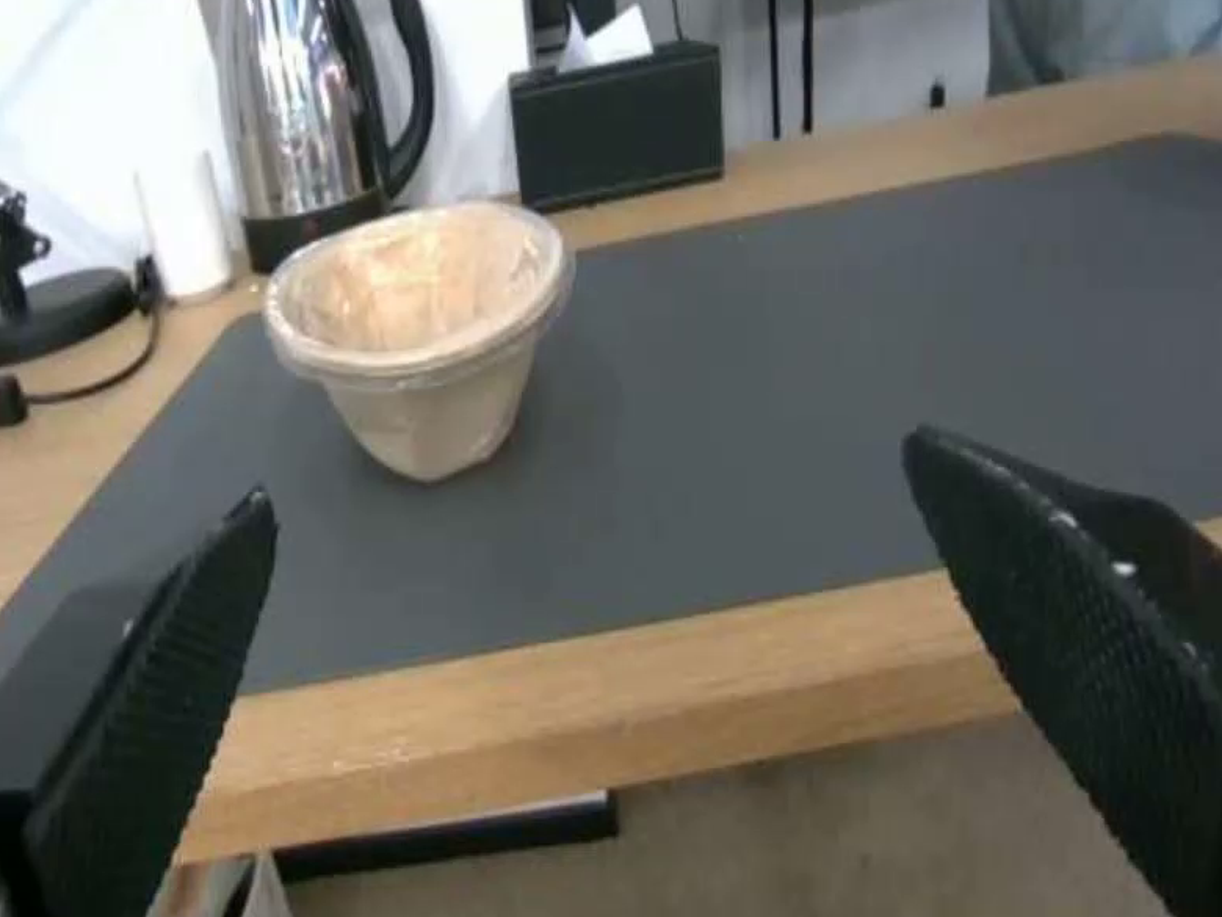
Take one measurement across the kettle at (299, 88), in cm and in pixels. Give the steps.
True span ~ 20.1 cm
Edges: (220, 105), (432, 62)
Span in pixels = sqrt((432 - 220)**2 + (105 - 62)**2) = 216 px
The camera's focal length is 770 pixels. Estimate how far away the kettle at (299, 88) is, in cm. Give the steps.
Depth = focal length * true span / span in pixels = 770 * 20.1 / 216 = 71.7 cm
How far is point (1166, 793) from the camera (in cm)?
7.5
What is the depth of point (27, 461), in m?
0.47
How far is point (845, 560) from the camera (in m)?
0.26
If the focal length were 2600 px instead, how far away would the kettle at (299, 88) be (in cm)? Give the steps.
Depth = focal length * true span / span in pixels = 2600 * 20.1 / 216 = 241.9 cm
